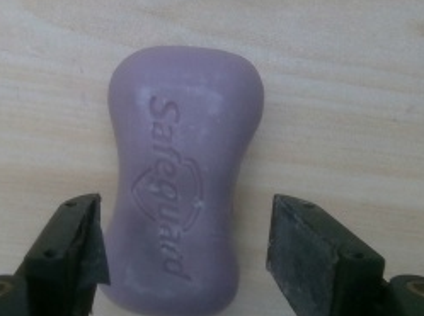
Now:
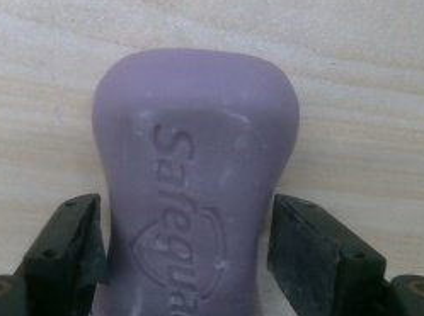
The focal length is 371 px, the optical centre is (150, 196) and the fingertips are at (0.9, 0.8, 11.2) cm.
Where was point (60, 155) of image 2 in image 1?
[84, 131]
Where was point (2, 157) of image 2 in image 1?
[39, 131]
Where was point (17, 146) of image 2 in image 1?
[51, 124]
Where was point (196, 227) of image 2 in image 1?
[180, 174]
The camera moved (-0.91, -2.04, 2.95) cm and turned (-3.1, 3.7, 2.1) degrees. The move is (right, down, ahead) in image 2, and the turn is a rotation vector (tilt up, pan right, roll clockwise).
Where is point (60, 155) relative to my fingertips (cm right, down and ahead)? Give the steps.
Same point in image 1: (84, 131)
Lens distortion: small
With the camera's turn undone = (84, 131) rotated by (3.1, -3.7, -2.1) degrees = (55, 112)
Parallax in y = 112 - 155 = -43 px
Pixels from centre = 112 - 196 = -84 px
Depth = (focal length * move down - pixels from centre * move ahead) / parallax = (371 * (-2.04) - (-84) * 2.95) / (-43) = (-756.84 - (-247.8)) / (-43) = -509.04 / (-43) = 11.8 cm
Right of the camera = (x - centre x) * depth / focal length = (60 - 150) * 11.8 / 371 = -2.9 cm
Down from the camera = (y - centre y) * depth / focal length = (155 - 196) * 11.8 / 371 = -1.3 cm
Offset = (right, down, depth) - fingertips = (-2.9, -1.3, 11.8) - (0.9, 0.8, 11.2) = (-3.8, -2.1, 0.6) cm
If I closed now, would that point be between the fingertips? no
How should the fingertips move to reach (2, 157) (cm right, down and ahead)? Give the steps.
Same point in image 1: (39, 131)
Lens distortion: small
With the camera's turn undone = (39, 131) rotated by (3.1, -3.7, -2.1) degrees = (8, 113)
Parallax in y = 113 - 157 = -44 px
Pixels from centre = 113 - 196 = -83 px
Depth = (focal length * move down - pixels from centre * move ahead) / parallax = (371 * (-2.04) - (-83) * 2.95) / (-44) = (-756.84 - (-244.85)) / (-44) = -511.99 / (-44) = 11.6 cm
Right of the camera = (x - centre x) * depth / focal length = (2 - 150) * 11.6 / 371 = -4.6 cm
Down from the camera = (y - centre y) * depth / focal length = (157 - 196) * 11.6 / 371 = -1.2 cm
Offset = (right, down, depth) - fingertips = (-4.6, -1.2, 11.6) - (0.9, 0.8, 11.2) = (-5.5, -2.0, 0.4) cm
If I closed now, would that point be between the fingertips? no
